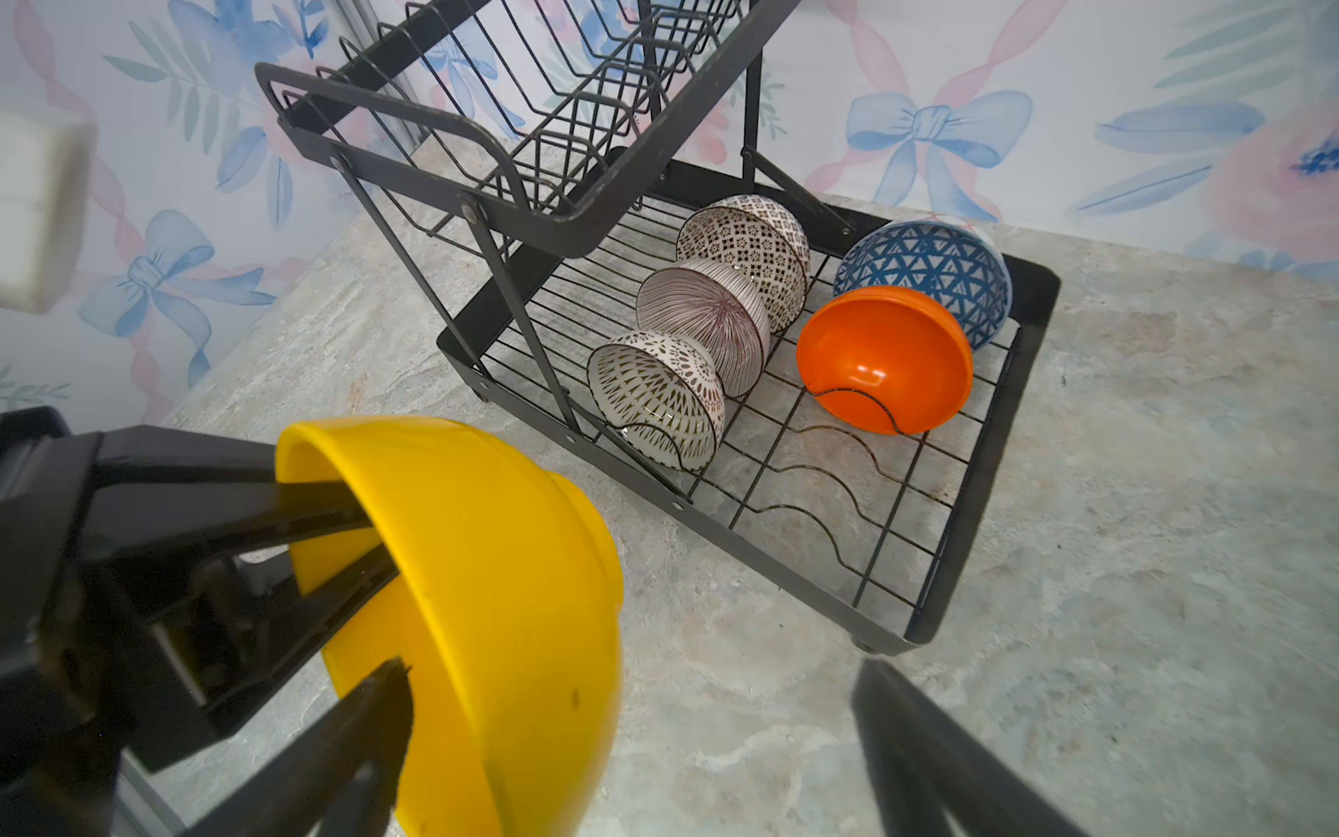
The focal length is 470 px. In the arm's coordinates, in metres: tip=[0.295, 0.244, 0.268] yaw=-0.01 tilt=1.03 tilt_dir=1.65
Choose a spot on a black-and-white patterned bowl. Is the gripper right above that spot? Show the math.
Black-and-white patterned bowl: at (699, 300)
Where the gripper would land: (627, 685)
Offset right in the picture ≈ 0.032 m
Offset up in the picture ≈ 0.282 m
Picture right, in the arm's axes = (cos(yaw), sin(yaw)) = (cos(-0.01), sin(-0.01)) = (1.000, -0.010)
Picture up, in the arm's axes = (-sin(yaw), cos(yaw)) = (0.010, 1.000)
Move = offset right · picture right + offset up · picture up = 0.032 · (1.000, -0.010) + 0.282 · (0.010, 1.000) = (0.035, 0.282) m
Target = tip + move = (0.295, 0.244) + (0.035, 0.282) = (0.330, 0.526) m
Distance to move = √(0.035² + 0.282²) = 0.284 m
Lined up (within 0.02 m)? 0.284 ≥ 0.02, so no
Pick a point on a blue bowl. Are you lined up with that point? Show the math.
Blue bowl: at (932, 254)
Where the gripper would land: (627, 685)
Offset right in the picture ≈ 0.192 m
Offset up in the picture ≈ 0.251 m
Picture right, in the arm's axes = (cos(yaw), sin(yaw)) = (cos(-0.01), sin(-0.01)) = (1.000, -0.010)
Picture up, in the arm's axes = (-sin(yaw), cos(yaw)) = (0.010, 1.000)
Move = offset right · picture right + offset up · picture up = 0.192 · (1.000, -0.010) + 0.251 · (0.010, 1.000) = (0.195, 0.249) m
Target = tip + move = (0.295, 0.244) + (0.195, 0.249) = (0.490, 0.493) m
Distance to move = √(0.195² + 0.249²) = 0.316 m
Lined up (within 0.02 m)? 0.316 ≥ 0.02, so no
